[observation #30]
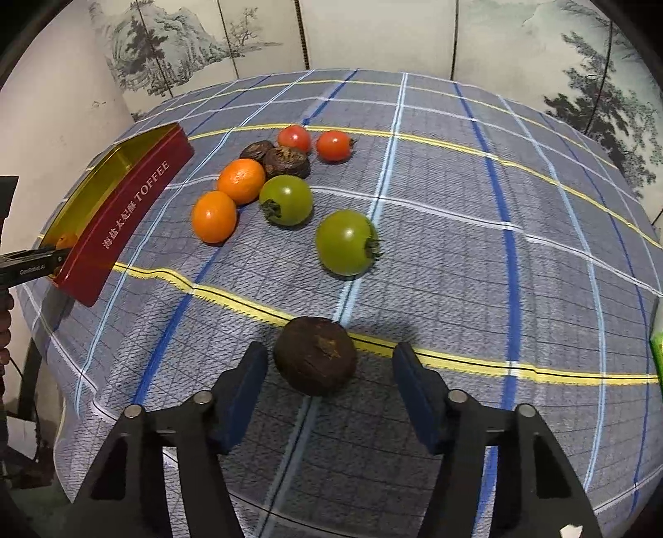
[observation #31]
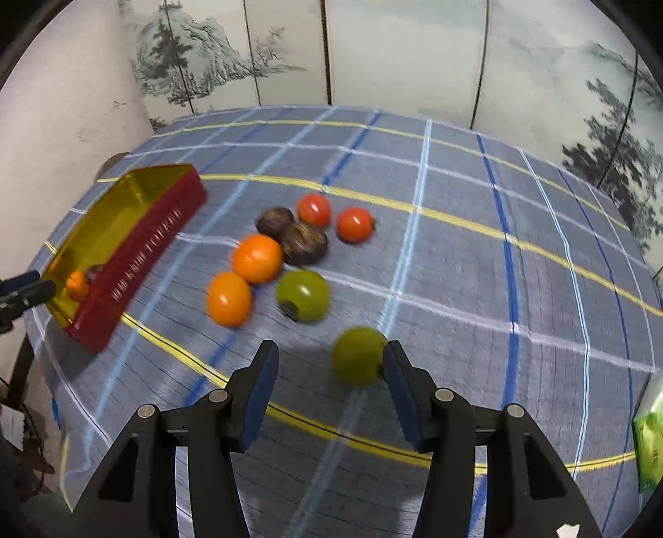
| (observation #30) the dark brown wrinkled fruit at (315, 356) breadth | 3.8 cm |
